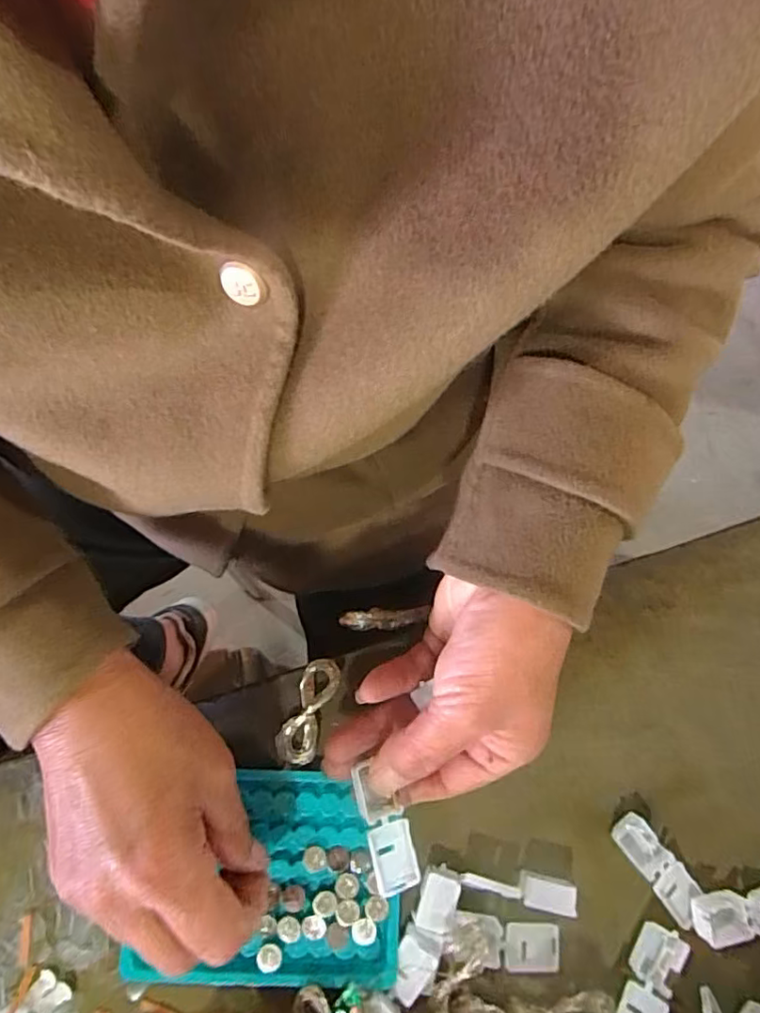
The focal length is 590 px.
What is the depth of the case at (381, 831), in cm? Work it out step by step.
Opposite edges: (366, 762), (399, 895)
Physical size ≈ 6.0 cm
Size in the image = √((399 − 366)² + (895 − 762)²) = 137 px
Depth = focal length × physical size / size in the image = 590 × 6.0 / 137 = 25.8 cm
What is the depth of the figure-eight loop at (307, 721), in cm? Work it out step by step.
Opposite edges: (325, 659), (290, 767)
Physical size ≈ 5.9 cm
Size in the image = √((325 − 290)² + (767 − 659)²) = 114 px
Depth = focal length × physical size / size in the image = 590 × 5.9 / 114 = 30.5 cm
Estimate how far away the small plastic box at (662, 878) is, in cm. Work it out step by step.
Opposite edges: (613, 825), (692, 927)
Physical size ≈ 6.4 cm
Size in the image = √((692 − 613)² + (927 − 825)²) = 129 px
Depth = focal length × physical size / size in the image = 590 × 6.4 / 129 = 29.3 cm
